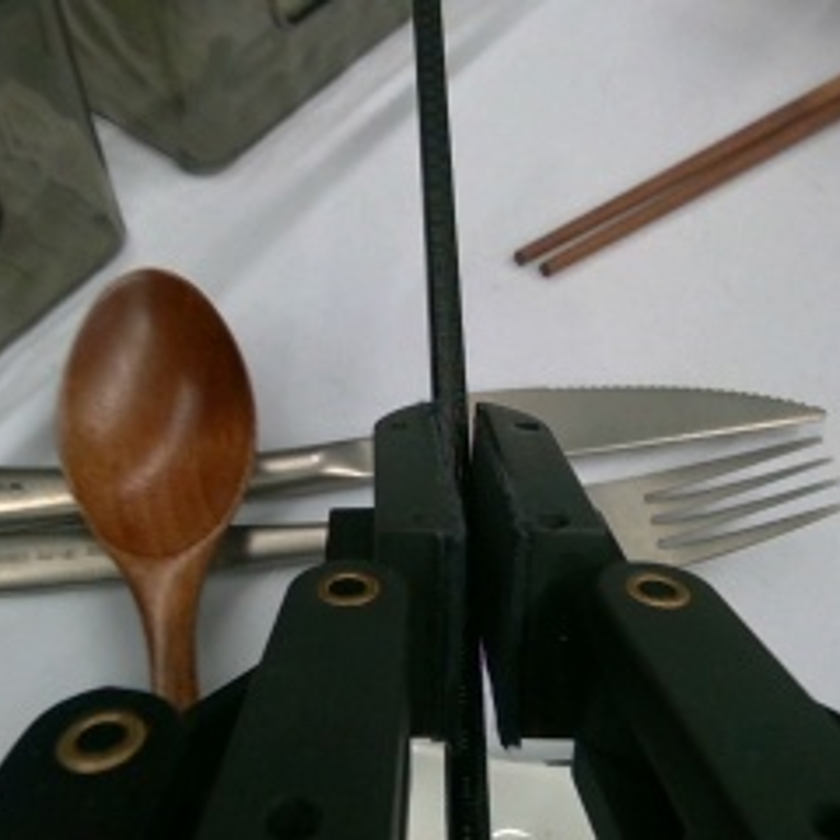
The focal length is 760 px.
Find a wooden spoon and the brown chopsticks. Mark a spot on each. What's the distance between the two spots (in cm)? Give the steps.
Wooden spoon: at (155, 411), depth ≈ 17.0 cm
Brown chopsticks: at (771, 131), depth ≈ 25.7 cm
Gap in the image plane ≈ 20.6 cm
Depth gap = 25.7 - 17.0 = 8.7 cm
Total distance = √(gap in the image plane² + depth gap²) = √(20.6² + 8.7²) = 22.4 cm
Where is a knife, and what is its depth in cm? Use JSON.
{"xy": [642, 418], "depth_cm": 19.0}
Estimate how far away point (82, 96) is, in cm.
17.2
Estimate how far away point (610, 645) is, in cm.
6.5
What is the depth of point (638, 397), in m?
0.19
